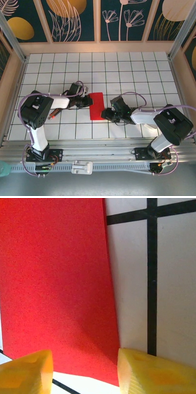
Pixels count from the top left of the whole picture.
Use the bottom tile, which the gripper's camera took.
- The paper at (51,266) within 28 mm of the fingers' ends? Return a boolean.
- false
